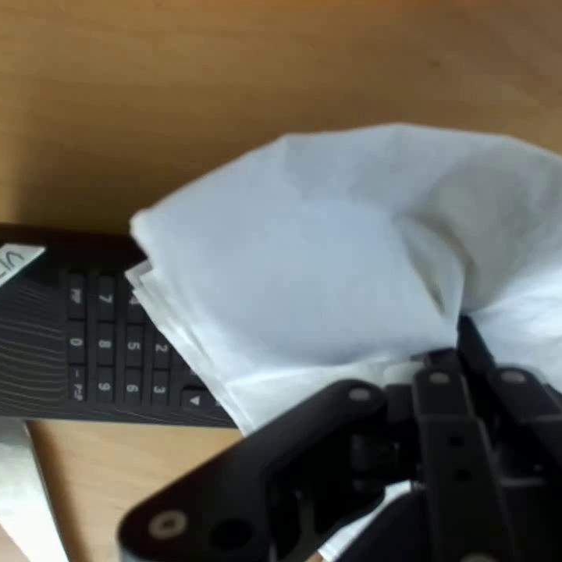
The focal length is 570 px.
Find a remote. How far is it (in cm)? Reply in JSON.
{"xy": [74, 360], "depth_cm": 16.3}
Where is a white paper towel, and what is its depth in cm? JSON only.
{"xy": [365, 232], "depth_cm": 15.5}
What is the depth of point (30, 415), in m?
0.166
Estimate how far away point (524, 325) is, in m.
0.164
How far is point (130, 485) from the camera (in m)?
0.213
